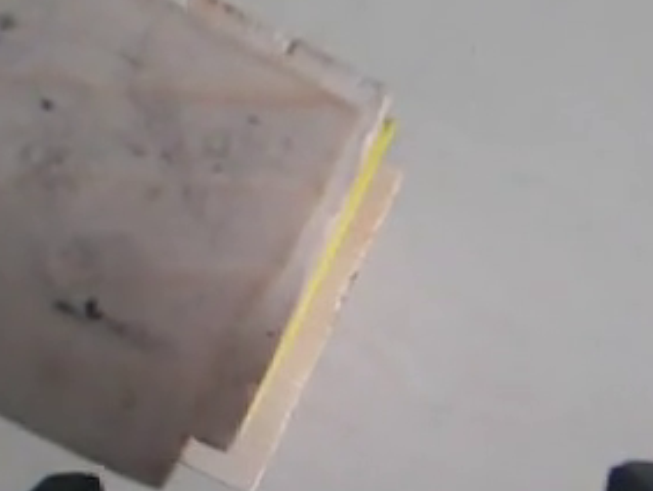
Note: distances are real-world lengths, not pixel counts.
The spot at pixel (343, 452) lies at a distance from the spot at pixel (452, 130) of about 10 centimeters.
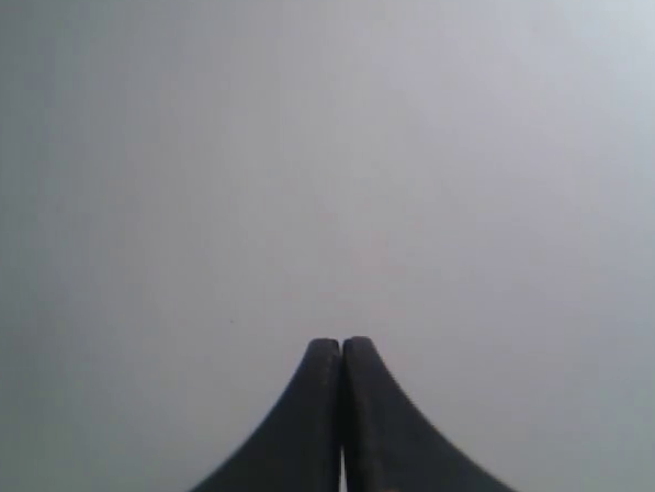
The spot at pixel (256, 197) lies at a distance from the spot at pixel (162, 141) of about 7 centimeters.
